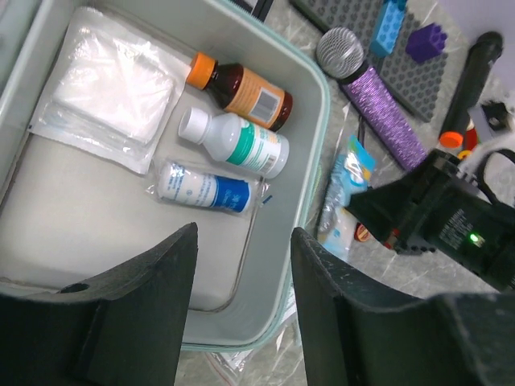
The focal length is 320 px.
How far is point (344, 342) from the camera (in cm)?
6.0
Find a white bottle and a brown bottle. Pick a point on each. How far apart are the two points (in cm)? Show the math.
White bottle: pixel (233, 140), depth: about 27.6 cm
Brown bottle: pixel (240, 92), depth: about 28.1 cm
Offset across the image: about 4.4 cm
Depth offset = 28.1 - 27.6 = 0.5 cm
Total distance = sqrt(offset across the image^2 + depth offset^2) = sqrt(4.4^2 + 0.5^2) = 4.4 cm
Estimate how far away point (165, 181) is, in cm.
26.3
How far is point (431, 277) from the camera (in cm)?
51.3
